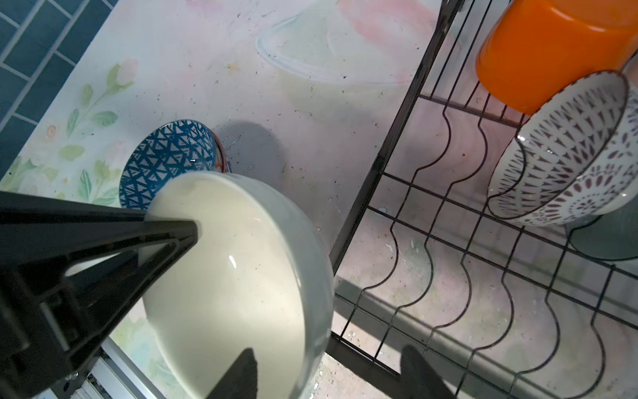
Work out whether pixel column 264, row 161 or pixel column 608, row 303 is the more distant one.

Pixel column 264, row 161

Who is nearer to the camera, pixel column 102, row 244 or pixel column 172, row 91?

Pixel column 102, row 244

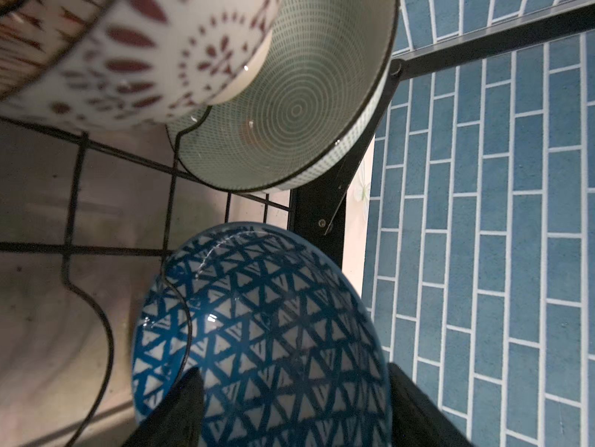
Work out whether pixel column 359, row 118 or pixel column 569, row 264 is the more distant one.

Pixel column 569, row 264

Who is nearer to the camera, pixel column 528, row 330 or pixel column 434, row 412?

Pixel column 434, row 412

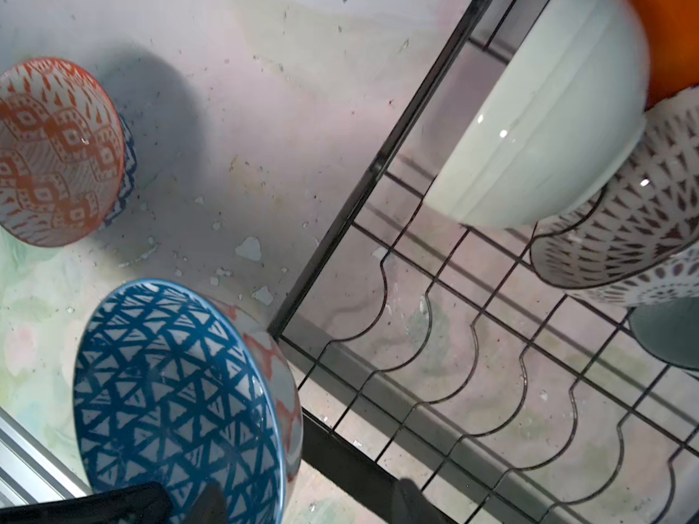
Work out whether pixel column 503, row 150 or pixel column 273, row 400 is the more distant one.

Pixel column 503, row 150

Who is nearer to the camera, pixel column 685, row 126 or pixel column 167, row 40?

Pixel column 685, row 126

